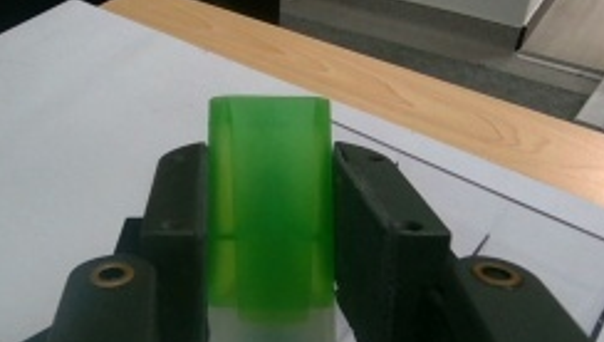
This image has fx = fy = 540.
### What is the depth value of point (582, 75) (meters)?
1.623 m.

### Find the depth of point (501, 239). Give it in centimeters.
24.0 cm.

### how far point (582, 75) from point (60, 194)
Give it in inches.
63.4 in.

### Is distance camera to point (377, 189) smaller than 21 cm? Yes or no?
Yes.

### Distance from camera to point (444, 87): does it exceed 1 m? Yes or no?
No.

